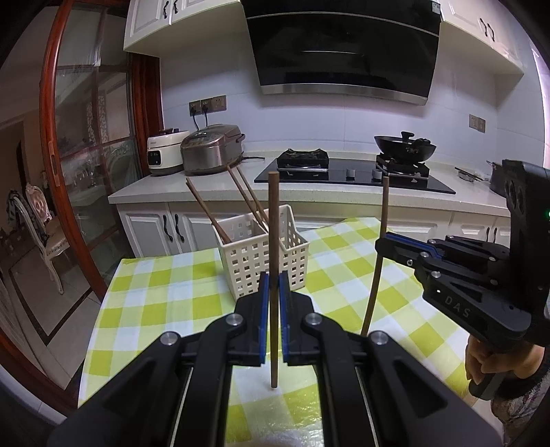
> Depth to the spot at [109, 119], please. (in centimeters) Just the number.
85.9
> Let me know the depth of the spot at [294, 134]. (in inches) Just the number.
44.0
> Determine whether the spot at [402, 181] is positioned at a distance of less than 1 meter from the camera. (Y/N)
Y
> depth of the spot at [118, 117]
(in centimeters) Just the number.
92.6
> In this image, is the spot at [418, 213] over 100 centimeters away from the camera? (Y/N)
N
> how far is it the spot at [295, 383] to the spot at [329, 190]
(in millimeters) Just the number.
534
